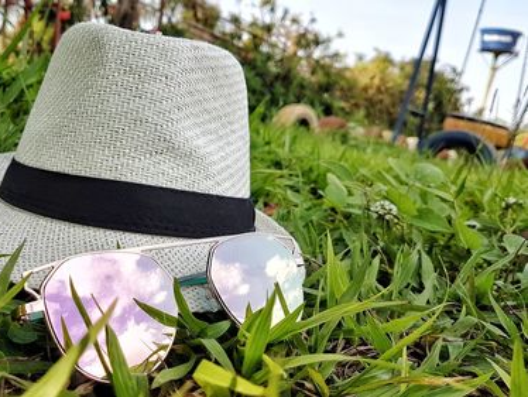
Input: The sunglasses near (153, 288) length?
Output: 14.8 cm
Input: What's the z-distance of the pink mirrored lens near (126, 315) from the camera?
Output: 59.6 cm
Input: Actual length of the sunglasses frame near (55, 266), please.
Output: 14.4 cm
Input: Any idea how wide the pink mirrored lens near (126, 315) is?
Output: 6.5 cm
